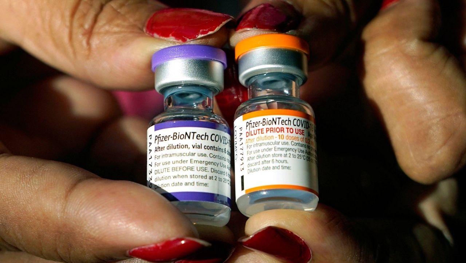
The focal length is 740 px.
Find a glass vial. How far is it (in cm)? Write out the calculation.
Location: (274, 127)
Endpoints: (271, 35), (277, 207)
Size in pixels = √((277 - 271)² + (207 - 35)²) = 172 px
Real size ≈ 3.3 cm
Distance from the camera = focal length × real size / size in pixels = 740 × 3.3 / 172 = 14.2 cm
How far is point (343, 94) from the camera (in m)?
0.192
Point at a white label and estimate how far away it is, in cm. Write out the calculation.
Location: (275, 151)
Endpoints: (235, 161), (315, 142)
Size in pixels = √((315 - 235)² + (161 - 142)²) = 82 px
Real size ≈ 1.6 cm
Distance from the camera = focal length × real size / size in pixels = 740 × 1.6 / 82 = 14.4 cm
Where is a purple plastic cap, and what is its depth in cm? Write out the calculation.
Location: (188, 54)
Endpoints: (151, 56), (224, 52)
Size in pixels = √((224 - 151)² + (56 - 52)²) = 73 px
Real size ≈ 1.5 cm
Distance from the camera = focal length × real size / size in pixels = 740 × 1.5 / 73 = 15.2 cm
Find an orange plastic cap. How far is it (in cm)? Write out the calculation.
Location: (271, 43)
Endpoints: (236, 45), (305, 41)
Size in pixels = √((305 - 236)² + (45 - 41)²) = 69 px
Real size ≈ 1.4 cm
Distance from the camera = focal length × real size / size in pixels = 740 × 1.4 / 69 = 15.0 cm
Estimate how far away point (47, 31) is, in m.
0.172
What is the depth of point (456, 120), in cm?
15.7
